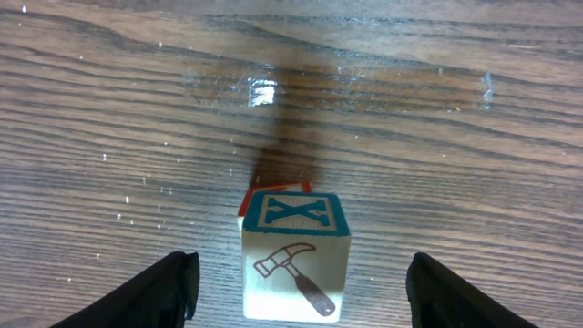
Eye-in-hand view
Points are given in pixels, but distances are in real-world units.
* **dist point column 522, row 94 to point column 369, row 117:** 0.065 m
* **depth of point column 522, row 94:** 0.125 m
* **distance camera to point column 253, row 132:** 0.132 m
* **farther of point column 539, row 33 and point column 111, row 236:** Point column 111, row 236
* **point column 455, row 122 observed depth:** 0.129 m
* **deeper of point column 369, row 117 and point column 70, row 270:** Point column 70, row 270
